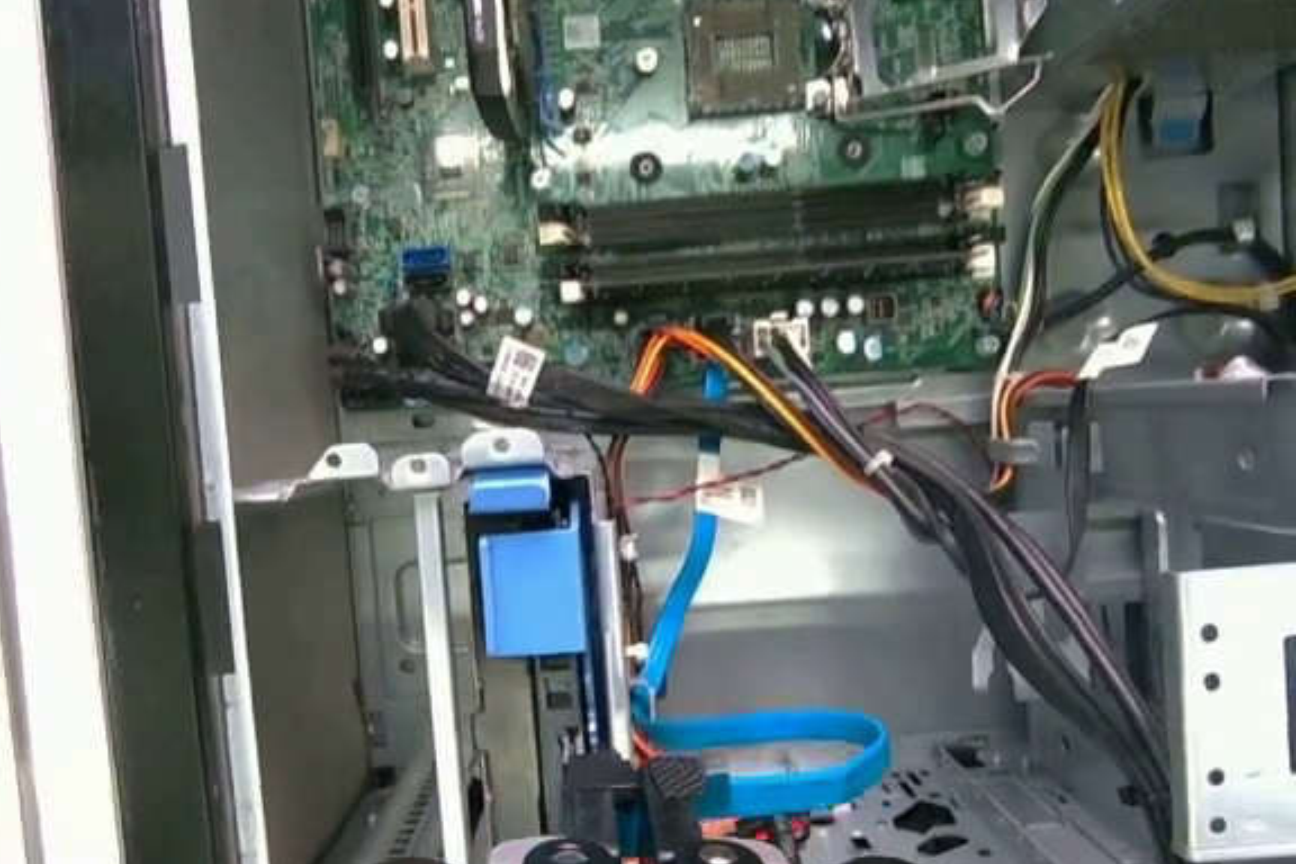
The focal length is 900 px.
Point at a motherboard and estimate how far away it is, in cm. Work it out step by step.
Pixel: (583, 140)
Opposite edges: (318, 140), (995, 140)
Size in pixels = 995 - 318 = 677 px
True size ≈ 24.6 cm
Depth = focal length × true size / size in pixels = 900 × 24.6 / 677 = 32.7 cm
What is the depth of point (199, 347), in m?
0.18
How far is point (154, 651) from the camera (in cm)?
17.8
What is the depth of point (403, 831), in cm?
27.7
